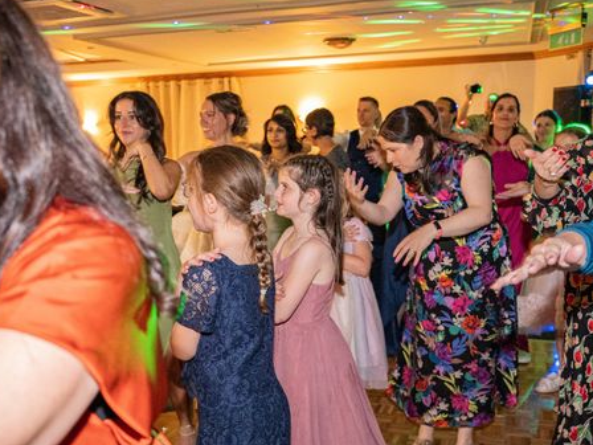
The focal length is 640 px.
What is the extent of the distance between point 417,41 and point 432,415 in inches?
269

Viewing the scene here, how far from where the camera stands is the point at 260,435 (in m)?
1.76

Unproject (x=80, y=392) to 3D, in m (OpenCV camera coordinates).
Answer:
(-0.22, 0.18, 0.66)

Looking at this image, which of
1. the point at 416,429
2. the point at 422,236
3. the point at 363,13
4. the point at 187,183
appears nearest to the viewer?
the point at 187,183

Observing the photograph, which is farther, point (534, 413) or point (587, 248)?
point (534, 413)

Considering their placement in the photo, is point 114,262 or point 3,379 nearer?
point 3,379

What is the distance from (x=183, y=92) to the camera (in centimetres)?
1176

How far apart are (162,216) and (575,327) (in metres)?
1.92

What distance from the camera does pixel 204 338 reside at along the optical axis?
1733 millimetres

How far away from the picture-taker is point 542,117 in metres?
5.74

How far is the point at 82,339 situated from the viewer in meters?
0.64

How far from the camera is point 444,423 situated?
290 cm

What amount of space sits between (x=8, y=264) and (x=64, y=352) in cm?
13

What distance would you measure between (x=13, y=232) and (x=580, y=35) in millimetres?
6856

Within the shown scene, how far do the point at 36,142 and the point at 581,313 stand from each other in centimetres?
197

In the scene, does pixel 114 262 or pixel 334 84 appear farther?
pixel 334 84

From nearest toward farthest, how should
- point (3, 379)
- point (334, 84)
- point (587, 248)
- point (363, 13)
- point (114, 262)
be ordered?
point (3, 379) → point (114, 262) → point (587, 248) → point (363, 13) → point (334, 84)

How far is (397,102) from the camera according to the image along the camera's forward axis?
1049 centimetres

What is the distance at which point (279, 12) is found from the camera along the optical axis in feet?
22.8

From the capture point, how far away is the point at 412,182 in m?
2.88

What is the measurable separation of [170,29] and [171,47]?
3.82 feet

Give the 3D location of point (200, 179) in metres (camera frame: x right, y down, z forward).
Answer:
(-0.28, -0.12, 1.88)

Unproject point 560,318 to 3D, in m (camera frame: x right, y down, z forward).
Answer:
(1.69, 0.61, 4.07)
